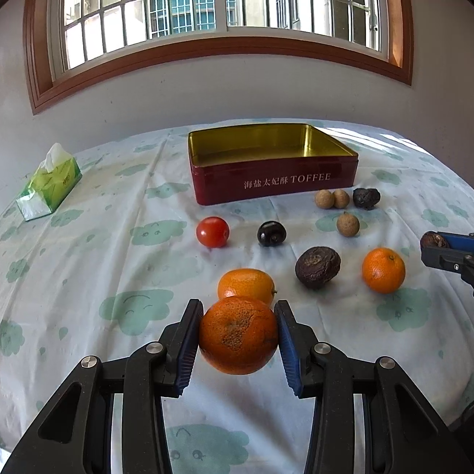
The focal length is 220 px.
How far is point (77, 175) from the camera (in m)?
0.368
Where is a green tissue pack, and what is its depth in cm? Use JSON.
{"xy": [57, 175], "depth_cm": 30.6}
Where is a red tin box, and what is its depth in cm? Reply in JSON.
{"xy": [239, 162], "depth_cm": 24.2}
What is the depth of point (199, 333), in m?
0.102
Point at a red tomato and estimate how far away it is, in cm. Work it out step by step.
Location: (213, 231)
Opposite edges: (196, 232), (229, 232)
Size in the image = 229 - 196 = 33 px
Actual size ≈ 3.1 cm
Depth = focal length * actual size / size in the image = 220 * 3.1 / 33 = 20.7 cm
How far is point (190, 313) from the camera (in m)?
0.104
